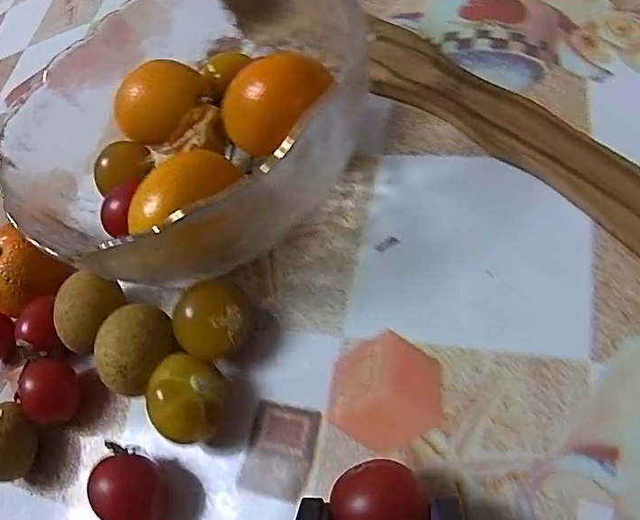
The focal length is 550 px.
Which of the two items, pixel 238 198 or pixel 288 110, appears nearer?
pixel 238 198

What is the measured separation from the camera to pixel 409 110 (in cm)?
18.3

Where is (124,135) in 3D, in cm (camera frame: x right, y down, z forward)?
(-7.2, -4.8, 19.3)

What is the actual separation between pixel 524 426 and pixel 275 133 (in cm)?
10.7

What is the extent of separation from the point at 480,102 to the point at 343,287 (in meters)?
0.074

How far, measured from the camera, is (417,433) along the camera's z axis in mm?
131

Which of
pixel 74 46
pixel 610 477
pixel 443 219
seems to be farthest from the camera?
pixel 74 46

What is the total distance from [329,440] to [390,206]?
72mm

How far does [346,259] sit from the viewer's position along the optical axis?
161mm

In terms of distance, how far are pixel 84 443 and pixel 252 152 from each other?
0.106m

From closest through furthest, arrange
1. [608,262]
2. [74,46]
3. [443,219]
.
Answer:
[608,262], [443,219], [74,46]

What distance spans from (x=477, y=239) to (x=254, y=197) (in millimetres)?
64

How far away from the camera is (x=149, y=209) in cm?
15.0

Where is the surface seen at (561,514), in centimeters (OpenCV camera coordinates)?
(5.7, 5.8, 11.0)

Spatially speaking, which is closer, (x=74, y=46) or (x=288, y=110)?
(x=288, y=110)

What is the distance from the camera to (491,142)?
16.0 cm

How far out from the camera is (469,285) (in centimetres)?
14.6

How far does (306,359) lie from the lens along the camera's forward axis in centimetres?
15.0

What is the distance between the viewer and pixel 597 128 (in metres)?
0.159

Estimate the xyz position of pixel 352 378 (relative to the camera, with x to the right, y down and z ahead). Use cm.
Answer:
(0.8, 3.1, 14.3)

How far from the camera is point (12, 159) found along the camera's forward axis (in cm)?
16.7

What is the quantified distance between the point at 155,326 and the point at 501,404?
9.6cm

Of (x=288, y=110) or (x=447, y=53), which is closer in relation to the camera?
(x=288, y=110)
